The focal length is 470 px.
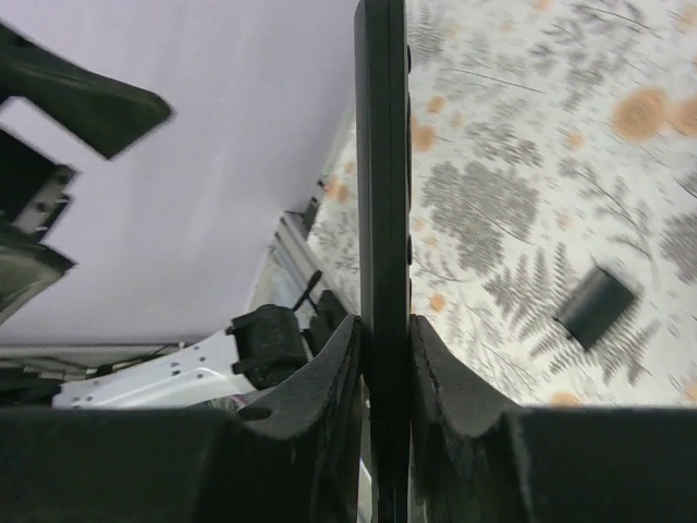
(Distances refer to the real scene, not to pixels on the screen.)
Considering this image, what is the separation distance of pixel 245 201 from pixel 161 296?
217mm

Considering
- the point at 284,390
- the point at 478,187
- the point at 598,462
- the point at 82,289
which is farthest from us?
the point at 82,289

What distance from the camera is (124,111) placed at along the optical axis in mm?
244

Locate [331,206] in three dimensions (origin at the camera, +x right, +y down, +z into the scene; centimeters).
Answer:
(-2.3, -7.9, 68.9)

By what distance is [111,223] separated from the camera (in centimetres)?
71.4

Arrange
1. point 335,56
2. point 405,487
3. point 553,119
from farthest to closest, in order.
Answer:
point 335,56, point 553,119, point 405,487

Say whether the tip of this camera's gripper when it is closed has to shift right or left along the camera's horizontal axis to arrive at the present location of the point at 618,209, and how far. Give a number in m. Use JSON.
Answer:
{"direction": "right", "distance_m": 0.189}

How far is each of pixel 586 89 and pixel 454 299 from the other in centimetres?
22.1

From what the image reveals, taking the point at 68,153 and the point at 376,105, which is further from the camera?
the point at 68,153

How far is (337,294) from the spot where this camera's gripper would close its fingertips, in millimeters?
505

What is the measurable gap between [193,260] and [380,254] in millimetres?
739

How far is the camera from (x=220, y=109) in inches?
26.94

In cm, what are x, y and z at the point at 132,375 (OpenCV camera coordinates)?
(-22.6, 12.0, 51.4)

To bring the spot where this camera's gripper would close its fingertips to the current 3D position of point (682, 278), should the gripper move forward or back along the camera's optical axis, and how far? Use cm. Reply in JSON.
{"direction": "forward", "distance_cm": 14.5}

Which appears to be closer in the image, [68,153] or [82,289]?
[68,153]

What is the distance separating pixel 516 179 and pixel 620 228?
0.109 m

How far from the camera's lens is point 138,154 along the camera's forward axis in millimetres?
673

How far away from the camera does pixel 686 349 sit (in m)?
0.288

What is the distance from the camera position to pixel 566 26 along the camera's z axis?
0.388 m

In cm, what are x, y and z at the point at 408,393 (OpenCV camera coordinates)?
(1.5, 3.3, 11.6)

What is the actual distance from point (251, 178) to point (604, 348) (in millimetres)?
584

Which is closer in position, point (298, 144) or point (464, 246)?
point (464, 246)

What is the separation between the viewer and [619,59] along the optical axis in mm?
346

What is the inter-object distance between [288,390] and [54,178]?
0.812ft

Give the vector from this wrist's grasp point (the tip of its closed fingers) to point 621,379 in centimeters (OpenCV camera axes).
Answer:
(18.4, 6.5, 17.2)

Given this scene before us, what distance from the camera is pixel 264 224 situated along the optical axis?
2.699 feet

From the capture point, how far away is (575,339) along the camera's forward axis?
353 millimetres
